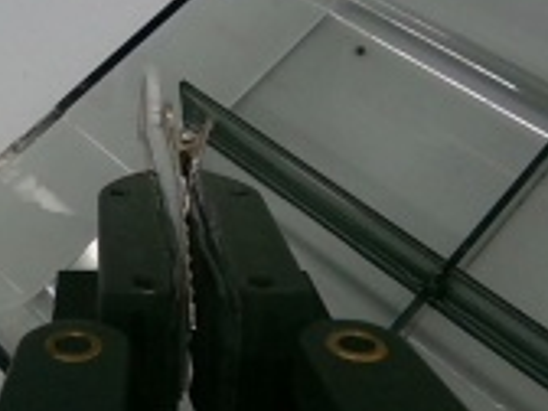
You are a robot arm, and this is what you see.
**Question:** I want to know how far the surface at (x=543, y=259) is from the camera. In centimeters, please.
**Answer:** 15.0 cm

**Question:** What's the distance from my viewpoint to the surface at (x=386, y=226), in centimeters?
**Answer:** 13.4 cm

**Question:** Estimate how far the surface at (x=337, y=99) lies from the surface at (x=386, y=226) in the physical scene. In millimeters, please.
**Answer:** 43 mm

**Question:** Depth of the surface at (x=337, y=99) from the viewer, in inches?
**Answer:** 6.6 in

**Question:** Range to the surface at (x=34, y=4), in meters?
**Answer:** 0.183 m

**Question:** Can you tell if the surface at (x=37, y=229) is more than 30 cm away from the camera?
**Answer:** No

